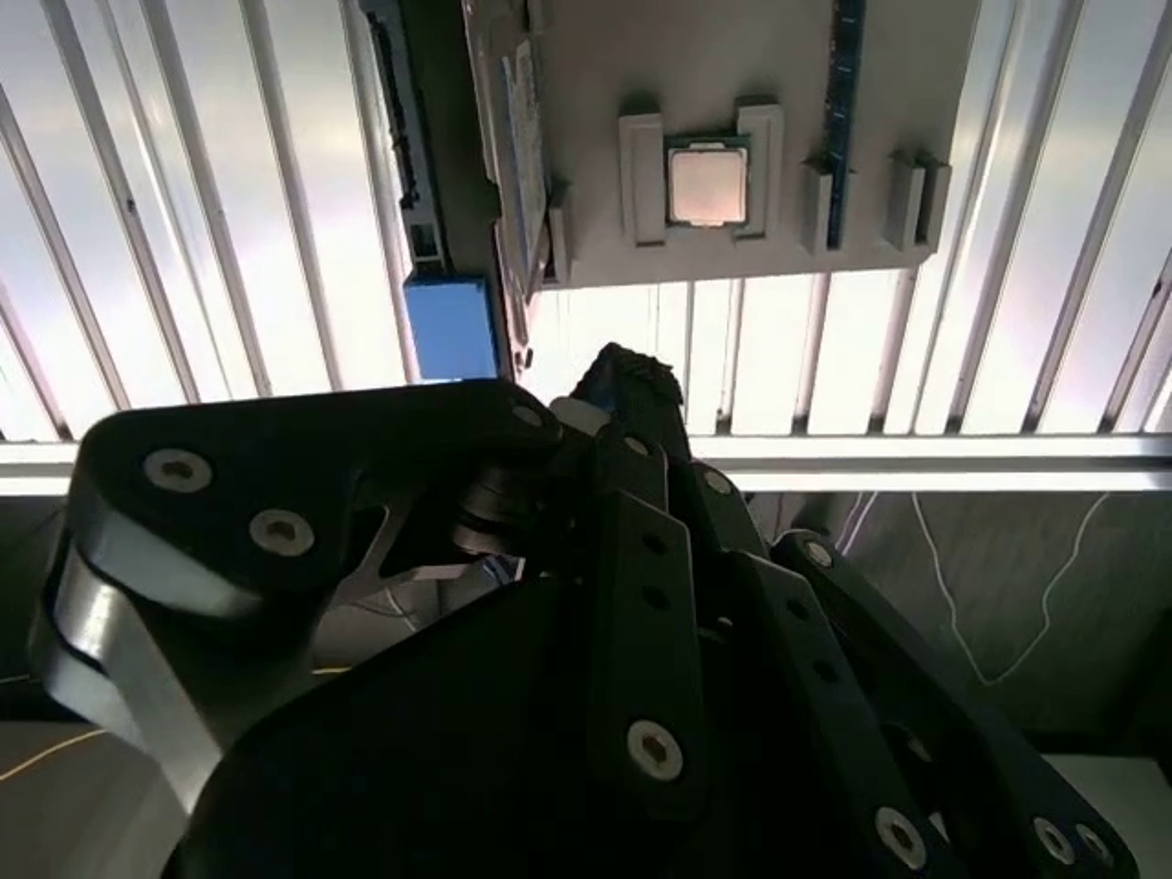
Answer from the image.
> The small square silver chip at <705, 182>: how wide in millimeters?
Approx. 31 mm
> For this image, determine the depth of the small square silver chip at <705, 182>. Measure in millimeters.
Approx. 299 mm
